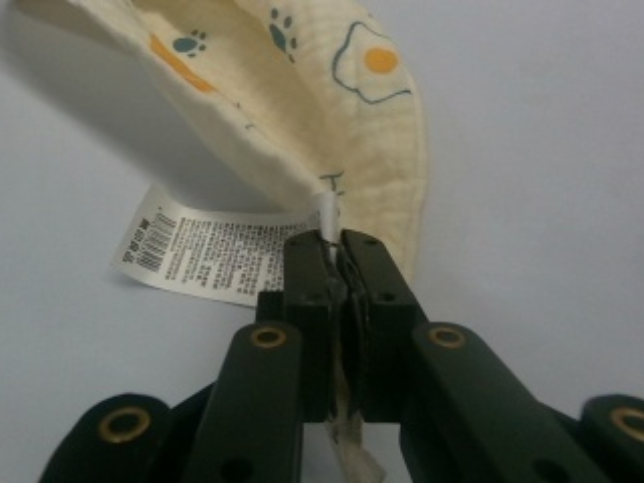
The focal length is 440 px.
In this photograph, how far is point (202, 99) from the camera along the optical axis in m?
0.150

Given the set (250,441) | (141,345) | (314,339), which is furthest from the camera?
(141,345)

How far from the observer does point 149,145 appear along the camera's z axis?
0.520 ft

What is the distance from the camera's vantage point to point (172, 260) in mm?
139

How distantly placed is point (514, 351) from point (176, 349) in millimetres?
97

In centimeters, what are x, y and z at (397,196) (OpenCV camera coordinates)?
(2.2, -1.3, 12.9)

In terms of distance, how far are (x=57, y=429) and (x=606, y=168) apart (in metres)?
0.193

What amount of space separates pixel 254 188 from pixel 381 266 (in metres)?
0.072

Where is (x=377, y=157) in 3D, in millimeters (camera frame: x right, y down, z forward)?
(16, -25, 132)

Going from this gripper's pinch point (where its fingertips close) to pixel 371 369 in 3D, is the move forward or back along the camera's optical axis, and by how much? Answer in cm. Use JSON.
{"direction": "back", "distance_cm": 3.6}

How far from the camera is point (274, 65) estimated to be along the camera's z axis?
169mm

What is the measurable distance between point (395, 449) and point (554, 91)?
147 mm

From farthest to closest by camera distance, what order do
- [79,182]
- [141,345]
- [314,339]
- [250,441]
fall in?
[79,182], [141,345], [314,339], [250,441]

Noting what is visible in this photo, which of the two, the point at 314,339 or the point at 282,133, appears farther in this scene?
the point at 282,133

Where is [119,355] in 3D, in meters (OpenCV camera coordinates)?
(-0.059, 0.033, 0.124)

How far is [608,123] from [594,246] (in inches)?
2.13

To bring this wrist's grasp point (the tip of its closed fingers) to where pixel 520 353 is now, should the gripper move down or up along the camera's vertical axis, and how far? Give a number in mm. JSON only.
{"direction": "down", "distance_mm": 25}

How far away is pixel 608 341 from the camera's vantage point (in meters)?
0.130

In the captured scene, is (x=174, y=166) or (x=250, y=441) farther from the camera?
(x=174, y=166)

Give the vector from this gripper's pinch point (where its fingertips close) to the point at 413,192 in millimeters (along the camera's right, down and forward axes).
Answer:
(25, -21, 16)

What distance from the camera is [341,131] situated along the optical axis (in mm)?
140

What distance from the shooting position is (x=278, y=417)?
0.174 ft

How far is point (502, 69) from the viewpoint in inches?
7.05

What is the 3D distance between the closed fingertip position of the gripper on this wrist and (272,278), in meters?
0.020

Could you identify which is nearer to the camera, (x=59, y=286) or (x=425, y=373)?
(x=425, y=373)

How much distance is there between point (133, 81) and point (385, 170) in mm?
113

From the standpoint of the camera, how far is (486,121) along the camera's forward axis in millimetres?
166
